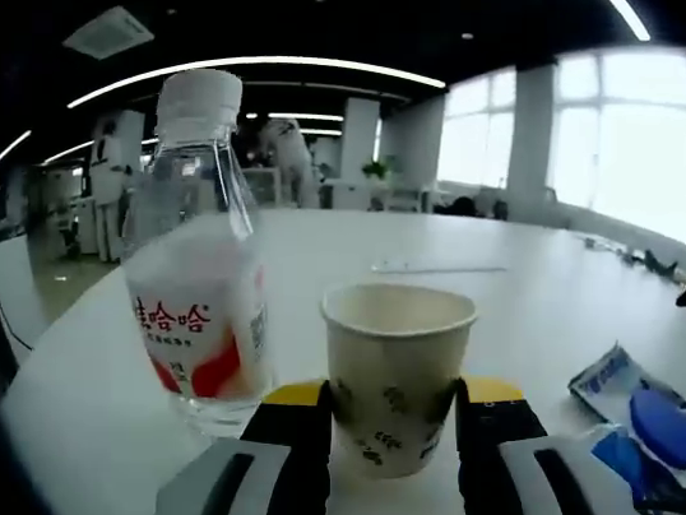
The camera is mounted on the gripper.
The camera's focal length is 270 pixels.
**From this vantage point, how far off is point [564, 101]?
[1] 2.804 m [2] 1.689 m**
[2]

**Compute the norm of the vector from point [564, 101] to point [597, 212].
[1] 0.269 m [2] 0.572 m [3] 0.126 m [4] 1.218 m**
[4]

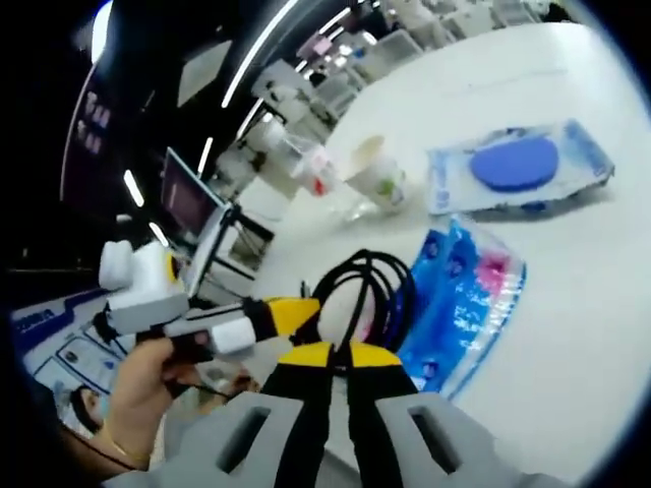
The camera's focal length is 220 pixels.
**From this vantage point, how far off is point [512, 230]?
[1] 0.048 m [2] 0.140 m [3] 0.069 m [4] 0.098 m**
[2]

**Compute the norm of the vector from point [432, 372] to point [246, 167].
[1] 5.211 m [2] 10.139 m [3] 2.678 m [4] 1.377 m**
[1]

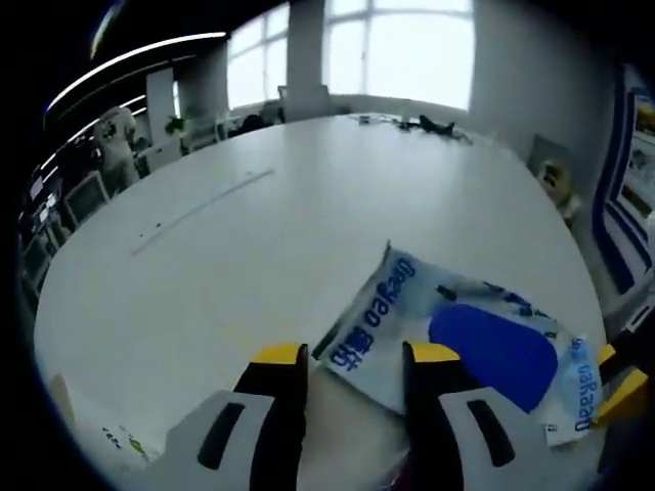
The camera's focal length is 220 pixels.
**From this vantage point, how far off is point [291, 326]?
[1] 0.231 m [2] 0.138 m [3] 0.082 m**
[2]

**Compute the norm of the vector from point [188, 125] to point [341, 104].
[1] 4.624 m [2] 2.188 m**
[2]

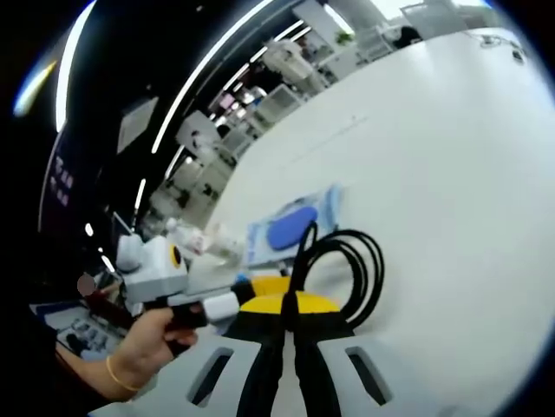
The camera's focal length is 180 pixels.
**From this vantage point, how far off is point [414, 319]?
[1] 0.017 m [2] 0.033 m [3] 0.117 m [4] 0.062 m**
[3]

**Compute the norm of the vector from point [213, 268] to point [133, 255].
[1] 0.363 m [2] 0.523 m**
[1]

